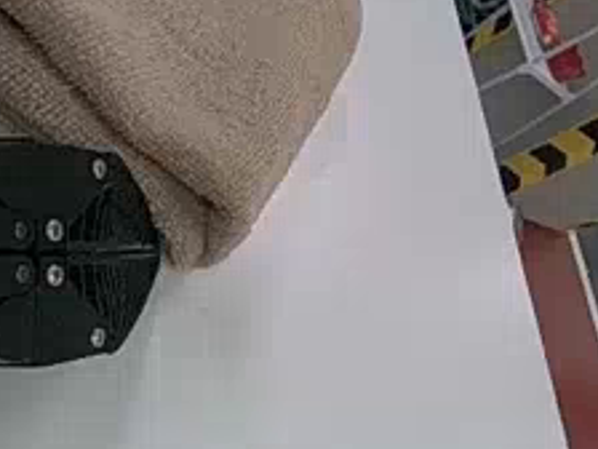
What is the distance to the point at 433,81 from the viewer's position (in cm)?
43.0

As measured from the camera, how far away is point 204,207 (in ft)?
0.758

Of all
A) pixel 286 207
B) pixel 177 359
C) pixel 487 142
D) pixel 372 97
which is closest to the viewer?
pixel 177 359

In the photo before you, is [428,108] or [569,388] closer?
[428,108]

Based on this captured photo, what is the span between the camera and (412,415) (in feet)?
0.918

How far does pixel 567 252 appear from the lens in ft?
8.948

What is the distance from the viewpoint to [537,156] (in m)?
2.092

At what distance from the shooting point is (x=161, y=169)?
0.221 m

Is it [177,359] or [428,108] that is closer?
[177,359]

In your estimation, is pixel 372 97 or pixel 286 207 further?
pixel 372 97

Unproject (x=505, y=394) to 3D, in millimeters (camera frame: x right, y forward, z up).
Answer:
(127, 341, -104)

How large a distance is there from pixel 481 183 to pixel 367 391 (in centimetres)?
21.7

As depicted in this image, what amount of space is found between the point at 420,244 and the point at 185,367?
17.8 cm

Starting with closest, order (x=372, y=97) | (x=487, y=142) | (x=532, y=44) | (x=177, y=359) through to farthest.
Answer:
(x=177, y=359)
(x=372, y=97)
(x=487, y=142)
(x=532, y=44)

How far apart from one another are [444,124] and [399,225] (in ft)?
0.397

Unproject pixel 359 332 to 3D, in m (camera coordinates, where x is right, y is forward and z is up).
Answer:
(0.029, 0.275, -0.052)

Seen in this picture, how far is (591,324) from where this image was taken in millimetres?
2626

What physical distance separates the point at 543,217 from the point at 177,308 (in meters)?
2.552

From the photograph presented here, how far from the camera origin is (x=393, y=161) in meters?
0.352

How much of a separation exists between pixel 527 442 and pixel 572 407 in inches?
90.81

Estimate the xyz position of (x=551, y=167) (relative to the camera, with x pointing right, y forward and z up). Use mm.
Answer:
(933, 2076, 213)

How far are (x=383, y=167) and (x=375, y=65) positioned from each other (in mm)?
79

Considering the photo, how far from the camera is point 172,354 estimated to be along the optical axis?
203 mm
